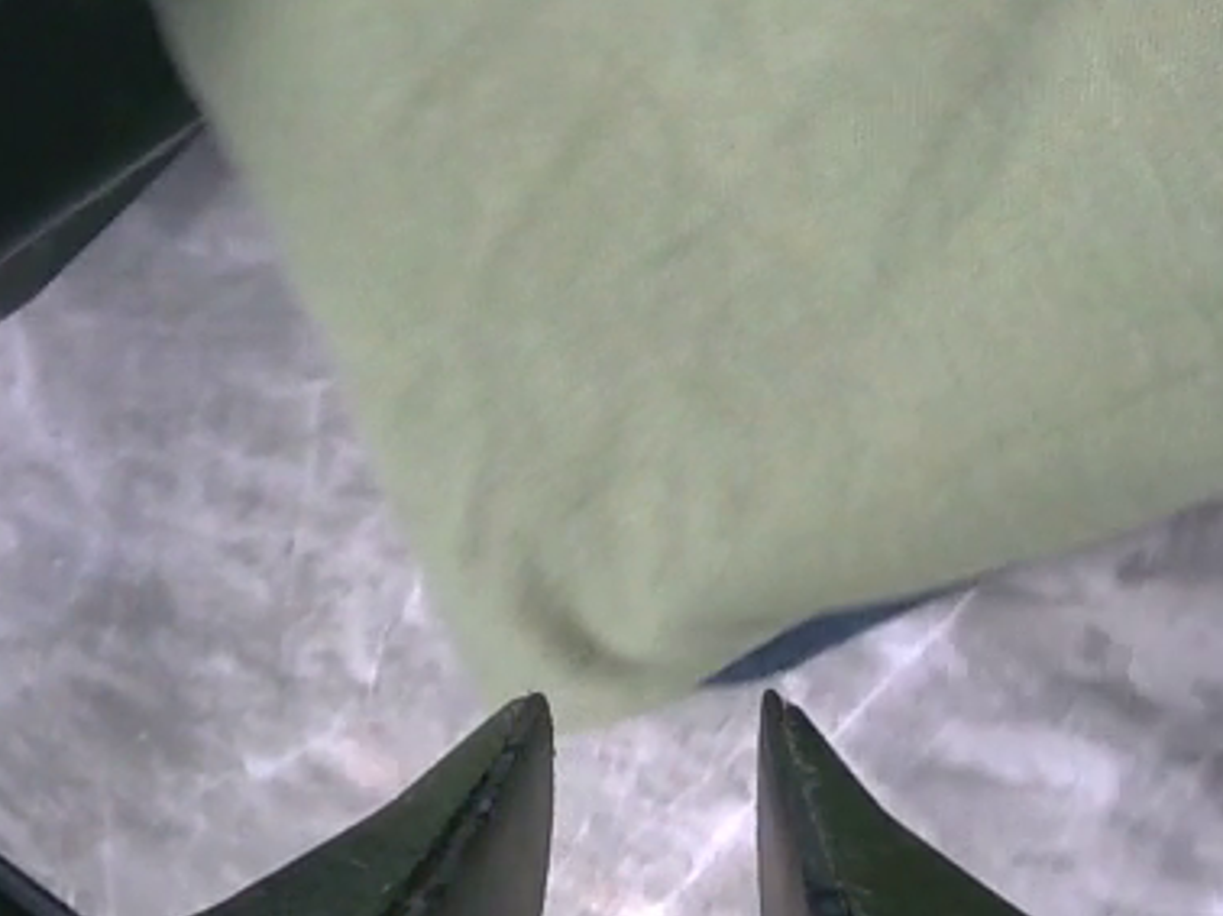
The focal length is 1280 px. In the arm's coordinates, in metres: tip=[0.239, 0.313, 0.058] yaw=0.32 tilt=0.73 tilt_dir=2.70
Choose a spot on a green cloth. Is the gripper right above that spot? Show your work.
Green cloth: pixel (810, 208)
Going straight down, the gripper lands at: (813, 612)
Gap right in the image ≈ -0.003 m
Gap up in the image ≈ 0.055 m
Image right, in the arm's axes = (cos(yaw), sin(yaw)) = (cos(0.32), sin(0.32)) = (0.949, 0.315)
Image up, in the arm's axes = (-sin(yaw), cos(yaw)) = (-0.315, 0.949)
Move = gap right × image right + gap up × image up = -0.003 × (0.949, 0.315) + 0.055 × (-0.315, 0.949) = (-0.020, 0.051) m
Goal = tip + move = (0.239, 0.313) + (-0.020, 0.051) = (0.219, 0.364) m
Distance to move = √((-0.020)² + 0.051²) = 0.055 m
Lined up (within 0.02 m)? 0.055 ≥ 0.02, so no
